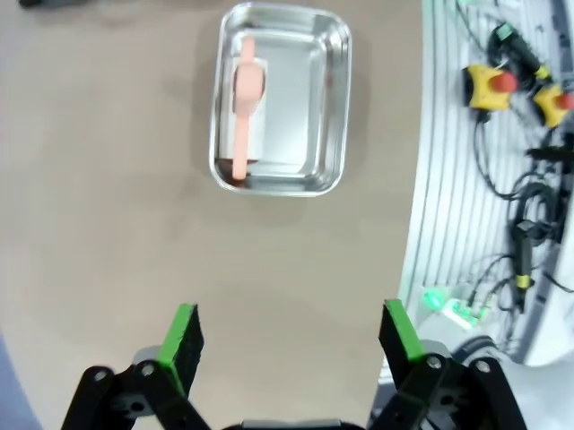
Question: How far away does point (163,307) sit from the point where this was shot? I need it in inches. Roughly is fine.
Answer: I'd estimate 15 inches.

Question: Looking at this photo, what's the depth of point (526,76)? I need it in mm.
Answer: I'd estimate 518 millimeters.

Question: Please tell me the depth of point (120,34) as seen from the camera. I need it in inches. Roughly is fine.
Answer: 11 inches or so.

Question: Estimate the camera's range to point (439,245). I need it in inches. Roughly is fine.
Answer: Close to 23 inches.

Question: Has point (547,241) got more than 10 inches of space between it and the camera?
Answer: Yes.

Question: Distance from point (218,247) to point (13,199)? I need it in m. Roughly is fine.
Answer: I get 0.28 meters.

